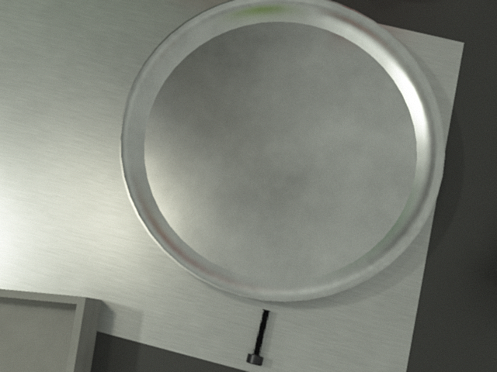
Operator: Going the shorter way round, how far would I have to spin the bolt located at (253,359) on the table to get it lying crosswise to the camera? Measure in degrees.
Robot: 76
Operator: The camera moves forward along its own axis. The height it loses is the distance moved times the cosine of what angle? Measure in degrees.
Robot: 14
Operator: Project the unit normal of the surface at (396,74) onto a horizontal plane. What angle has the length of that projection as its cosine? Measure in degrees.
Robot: 62
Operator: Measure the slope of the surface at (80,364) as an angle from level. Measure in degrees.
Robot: 90
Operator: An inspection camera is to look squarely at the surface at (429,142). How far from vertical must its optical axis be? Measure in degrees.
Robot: 38
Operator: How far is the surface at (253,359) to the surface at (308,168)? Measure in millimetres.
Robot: 142
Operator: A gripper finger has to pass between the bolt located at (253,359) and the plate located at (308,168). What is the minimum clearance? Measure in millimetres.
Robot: 10
